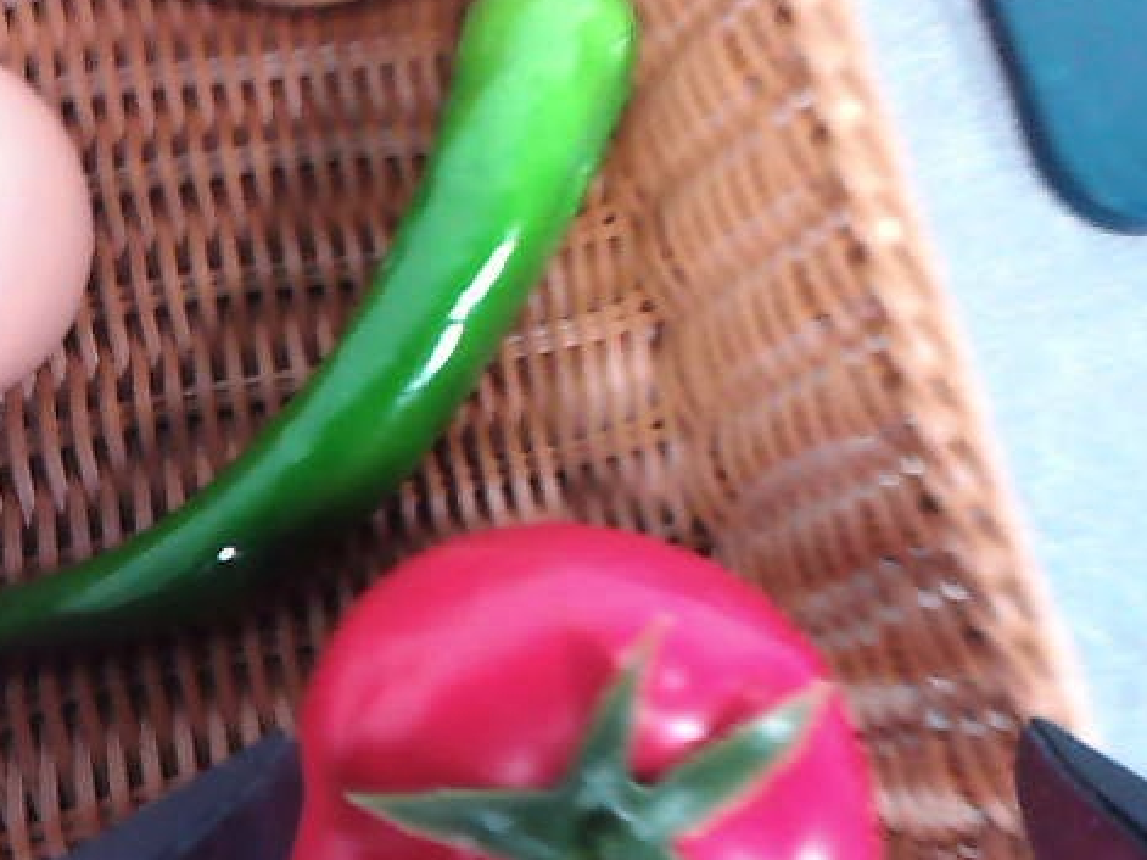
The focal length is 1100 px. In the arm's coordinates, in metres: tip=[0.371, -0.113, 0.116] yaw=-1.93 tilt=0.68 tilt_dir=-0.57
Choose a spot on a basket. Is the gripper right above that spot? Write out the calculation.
Basket: at (841, 371)
Where the gripper would land: (658, 762)
Gap right in the picture ≈ 0.036 m
Gap up in the picture ≈ 0.065 m
Picture right, in the arm's axes = (cos(yaw), sin(yaw)) = (cos(-1.93), sin(-1.93)) = (-0.352, -0.936)
Picture up, in the arm's axes = (-sin(yaw), cos(yaw)) = (0.936, -0.352)
Move = gap right * picture right + gap up * picture up = 0.036 * (-0.352, -0.936) + 0.065 * (0.936, -0.352) = (0.048, -0.057) m
Target = tip + move = (0.371, -0.113) + (0.048, -0.057) = (0.419, -0.170) m
Length of the move = sqrt(0.048^2 + (-0.057)^2) = 0.075 m
Lined up (within 0.02 m)? 0.075 >= 0.02, so no
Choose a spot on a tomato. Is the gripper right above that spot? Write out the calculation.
Tomato: at (590, 800)
Where the gripper would land: (658, 762)
Gap right in the picture ≈ -0.008 m
Gap up in the picture ≈ -0.004 m
Picture right, in the arm's axes = (cos(yaw), sin(yaw)) = (cos(-1.93), sin(-1.93)) = (-0.352, -0.936)
Picture up, in the arm's axes = (-sin(yaw), cos(yaw)) = (0.936, -0.352)
Move = gap right * picture right + gap up * picture up = -0.008 * (-0.352, -0.936) + (-0.004) * (0.936, -0.352) = (-0.001, 0.009) m
Target = tip + move = (0.371, -0.113) + (-0.001, 0.009) = (0.370, -0.104) m
Length of the move = sqrt((-0.001)^2 + 0.009^2) = 0.009 m
Lined up (within 0.02 m)? 0.009 < 0.02, so yes
